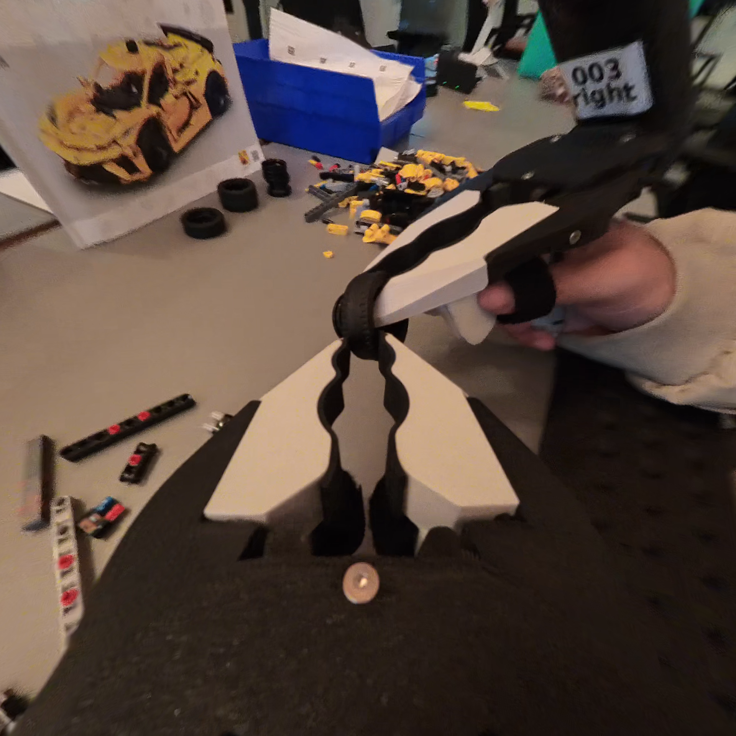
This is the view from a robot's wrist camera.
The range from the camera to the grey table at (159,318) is 25.5 centimetres.
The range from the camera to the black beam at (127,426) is 18.9 centimetres.
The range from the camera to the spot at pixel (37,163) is 25.6 centimetres.
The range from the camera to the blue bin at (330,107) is 44.0 centimetres.
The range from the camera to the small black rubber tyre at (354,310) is 14.2 centimetres.
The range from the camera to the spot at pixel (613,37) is 12.6 centimetres.
